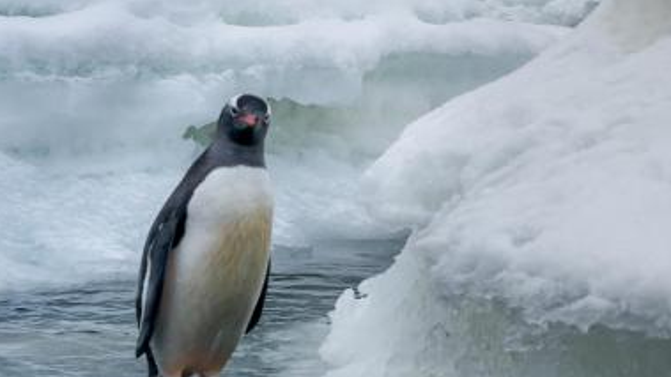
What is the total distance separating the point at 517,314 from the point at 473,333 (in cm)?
79

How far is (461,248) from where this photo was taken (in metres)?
5.37

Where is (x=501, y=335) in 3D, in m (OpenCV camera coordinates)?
(0.55, 0.49, 5.53)

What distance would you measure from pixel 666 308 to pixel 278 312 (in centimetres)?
539

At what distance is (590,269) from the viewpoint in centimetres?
464

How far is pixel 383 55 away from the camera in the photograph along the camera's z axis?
1461 centimetres

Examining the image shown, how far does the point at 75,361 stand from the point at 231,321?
2353 mm

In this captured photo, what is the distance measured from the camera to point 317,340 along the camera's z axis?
8.62 meters

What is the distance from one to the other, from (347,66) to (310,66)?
341mm

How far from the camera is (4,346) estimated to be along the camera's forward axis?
8464mm

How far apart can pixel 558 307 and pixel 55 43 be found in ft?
27.1

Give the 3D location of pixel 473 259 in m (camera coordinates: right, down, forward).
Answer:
(0.44, 0.22, 5.27)

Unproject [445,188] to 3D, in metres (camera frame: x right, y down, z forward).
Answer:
(0.41, 0.00, 6.30)

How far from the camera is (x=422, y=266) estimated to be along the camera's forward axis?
617 centimetres

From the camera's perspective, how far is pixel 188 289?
18.9ft

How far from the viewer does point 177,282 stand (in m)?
5.79

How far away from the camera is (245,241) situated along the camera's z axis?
573 centimetres
